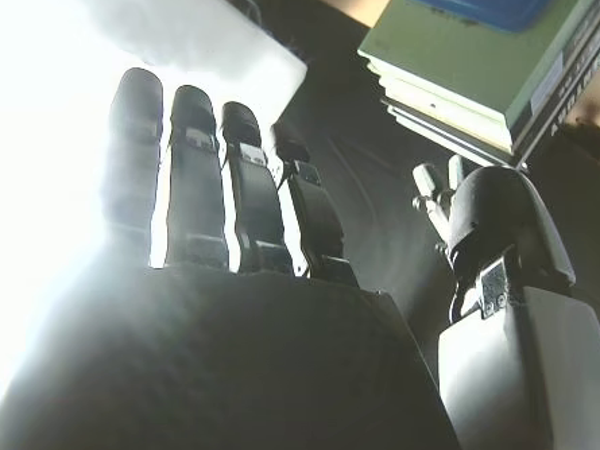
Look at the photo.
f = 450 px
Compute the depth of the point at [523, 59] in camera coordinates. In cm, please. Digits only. 36.6
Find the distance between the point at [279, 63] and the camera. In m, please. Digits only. 0.876
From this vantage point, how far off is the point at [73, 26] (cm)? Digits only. 62.8
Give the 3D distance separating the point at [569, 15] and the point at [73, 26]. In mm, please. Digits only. 602
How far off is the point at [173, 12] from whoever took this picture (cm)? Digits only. 70.1
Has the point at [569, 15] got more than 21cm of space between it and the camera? yes
